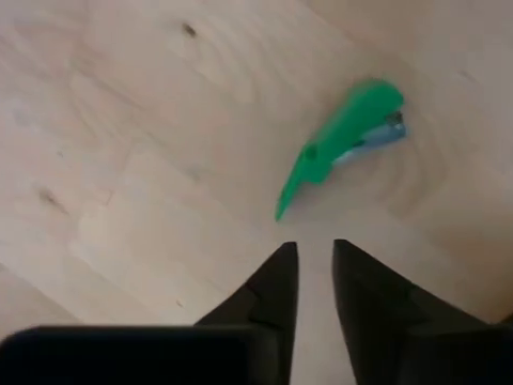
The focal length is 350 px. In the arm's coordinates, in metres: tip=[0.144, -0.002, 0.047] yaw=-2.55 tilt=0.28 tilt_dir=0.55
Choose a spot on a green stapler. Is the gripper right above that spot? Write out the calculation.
Green stapler: pixel (341, 143)
Going straight down, the gripper lands at: (336, 197)
Error right in the image ≈ 0.001 m
Error up in the image ≈ 0.026 m
Image right, in the arm's axes = (cos(yaw), sin(yaw)) = (cos(-2.55), sin(-2.55)) = (-0.830, -0.558)
Image up, in the arm's axes = (-sin(yaw), cos(yaw)) = (0.558, -0.830)
Move = error right × image right + error up × image up = 0.001 × (-0.830, -0.558) + 0.026 × (0.558, -0.830) = (0.014, -0.022) m
Goal = tip + move = (0.144, -0.002) + (0.014, -0.022) = (0.158, -0.024) m
Distance to move = √(0.014² + (-0.022)²) = 0.026 m
Lined up (within 0.02 m)? 0.026 ≥ 0.02, so no
